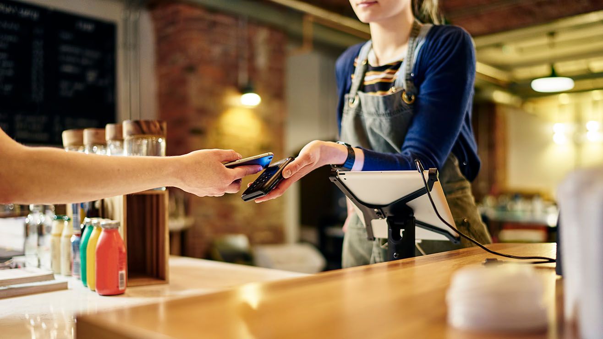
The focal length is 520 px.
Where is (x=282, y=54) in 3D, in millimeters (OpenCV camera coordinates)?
(-205, -1206, 5453)

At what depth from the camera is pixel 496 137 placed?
31.3ft

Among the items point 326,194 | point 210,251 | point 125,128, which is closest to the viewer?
point 125,128

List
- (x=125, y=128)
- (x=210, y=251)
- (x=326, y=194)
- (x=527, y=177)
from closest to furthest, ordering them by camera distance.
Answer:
(x=125, y=128) < (x=210, y=251) < (x=326, y=194) < (x=527, y=177)

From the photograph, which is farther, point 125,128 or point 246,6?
point 246,6

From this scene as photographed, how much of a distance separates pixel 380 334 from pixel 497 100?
9058mm

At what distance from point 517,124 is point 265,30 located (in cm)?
673

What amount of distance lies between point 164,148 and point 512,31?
5.05m

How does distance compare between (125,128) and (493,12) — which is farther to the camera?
(493,12)

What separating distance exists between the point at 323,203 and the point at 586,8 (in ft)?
11.3

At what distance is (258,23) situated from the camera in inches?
205

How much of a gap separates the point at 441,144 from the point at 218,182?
0.59 metres

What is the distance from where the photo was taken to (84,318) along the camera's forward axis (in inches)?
21.4

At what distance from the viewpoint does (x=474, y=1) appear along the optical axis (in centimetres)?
502

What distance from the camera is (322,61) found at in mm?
6586

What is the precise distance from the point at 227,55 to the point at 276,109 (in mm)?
772

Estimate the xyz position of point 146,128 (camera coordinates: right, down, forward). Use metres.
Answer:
(-0.47, -0.12, 1.57)

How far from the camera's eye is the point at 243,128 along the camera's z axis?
505 centimetres

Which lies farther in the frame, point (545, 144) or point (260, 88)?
point (545, 144)

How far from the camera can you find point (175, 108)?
4781 millimetres

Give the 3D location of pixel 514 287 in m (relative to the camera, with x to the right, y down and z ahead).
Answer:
(0.21, 0.11, 0.50)

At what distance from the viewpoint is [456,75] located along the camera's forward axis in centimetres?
139

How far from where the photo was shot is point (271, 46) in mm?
5367
